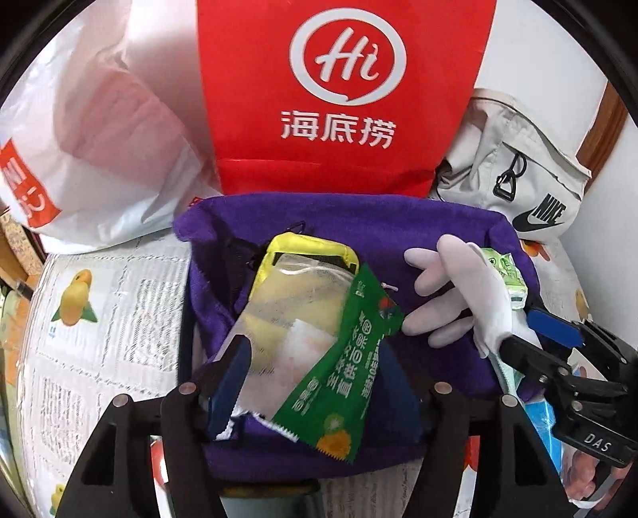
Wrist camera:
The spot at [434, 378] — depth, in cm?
In camera coordinates, the spot at [434, 378] has a depth of 16.7 centimeters.
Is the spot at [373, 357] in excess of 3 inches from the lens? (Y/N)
Y
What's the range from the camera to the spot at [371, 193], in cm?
In this image, the depth of the spot at [371, 193] is roughly 23.5 centimeters.
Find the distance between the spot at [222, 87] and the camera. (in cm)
The spot at [222, 87] has a depth from the camera of 13.9 centimeters.
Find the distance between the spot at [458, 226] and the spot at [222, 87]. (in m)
From the spot at [458, 226] to the spot at [222, 87] it is 0.269 meters.
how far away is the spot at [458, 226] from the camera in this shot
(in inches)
From the lens, the spot at [458, 226] is about 9.3 inches away.
